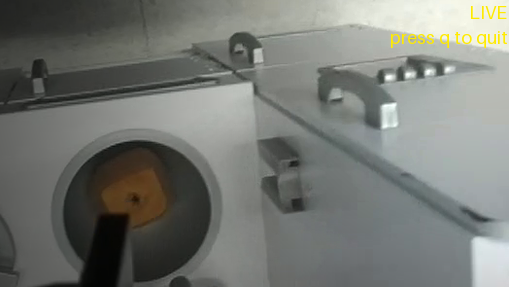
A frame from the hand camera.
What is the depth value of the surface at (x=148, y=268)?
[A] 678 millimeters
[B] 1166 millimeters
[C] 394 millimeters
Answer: [A] 678 millimeters
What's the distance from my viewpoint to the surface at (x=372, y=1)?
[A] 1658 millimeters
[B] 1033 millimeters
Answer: [B] 1033 millimeters
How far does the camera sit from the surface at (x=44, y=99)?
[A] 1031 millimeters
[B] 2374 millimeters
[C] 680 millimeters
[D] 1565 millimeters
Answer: [C] 680 millimeters
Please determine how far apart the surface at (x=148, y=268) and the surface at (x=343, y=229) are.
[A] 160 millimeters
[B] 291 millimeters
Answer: [B] 291 millimeters
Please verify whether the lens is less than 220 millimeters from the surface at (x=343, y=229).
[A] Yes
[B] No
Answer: [B] No
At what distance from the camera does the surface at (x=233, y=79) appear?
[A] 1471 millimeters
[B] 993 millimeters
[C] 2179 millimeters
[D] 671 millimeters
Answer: [D] 671 millimeters
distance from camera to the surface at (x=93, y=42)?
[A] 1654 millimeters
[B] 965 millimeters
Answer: [B] 965 millimeters
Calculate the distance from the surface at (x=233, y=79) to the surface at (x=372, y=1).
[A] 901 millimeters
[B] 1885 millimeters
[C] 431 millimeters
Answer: [C] 431 millimeters
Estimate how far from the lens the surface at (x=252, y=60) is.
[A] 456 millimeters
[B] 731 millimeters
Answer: [B] 731 millimeters
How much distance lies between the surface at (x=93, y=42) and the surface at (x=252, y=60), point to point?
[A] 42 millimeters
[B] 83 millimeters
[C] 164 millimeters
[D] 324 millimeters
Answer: [D] 324 millimeters
